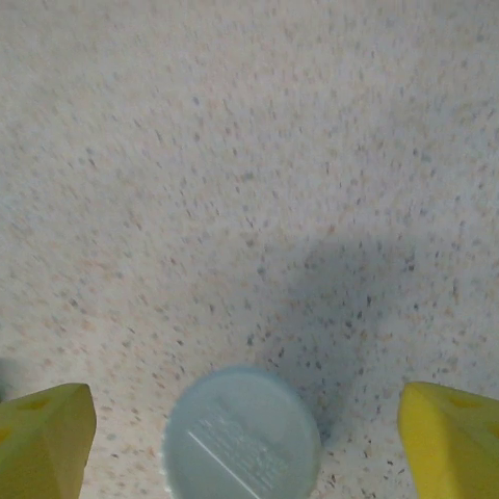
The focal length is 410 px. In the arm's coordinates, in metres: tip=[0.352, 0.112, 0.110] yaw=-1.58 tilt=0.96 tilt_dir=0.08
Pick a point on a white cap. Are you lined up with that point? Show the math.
White cap: pixel (241, 437)
Going straight down, the gripper lands at: (252, 412)
Offset right in the picture ~ -0.002 m
Offset up in the picture ~ -0.005 m
Picture right, in the arm's axes = (cos(yaw), sin(yaw)) = (cos(-1.58), sin(-1.58)) = (-0.009, -1.000)
Picture up, in the arm's axes = (-sin(yaw), cos(yaw)) = (1.000, -0.009)
Move = offset right * picture right + offset up * picture up = -0.002 * (-0.009, -1.000) + (-0.005) * (1.000, -0.009) = (-0.005, 0.002) m
New position = tip + move = (0.352, 0.112) + (-0.005, 0.002) = (0.347, 0.114) m
Distance to move = sqrt((-0.005)**2 + 0.002**2) = 0.005 m
Lined up (within 0.02 m)? 0.005 < 0.02, so yes
